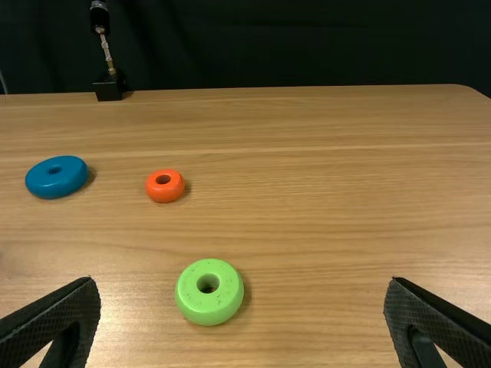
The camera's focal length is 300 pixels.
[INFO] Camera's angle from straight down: 51 degrees
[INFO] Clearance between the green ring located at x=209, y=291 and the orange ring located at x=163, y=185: 10 centimetres
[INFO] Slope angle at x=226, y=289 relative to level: 0 degrees
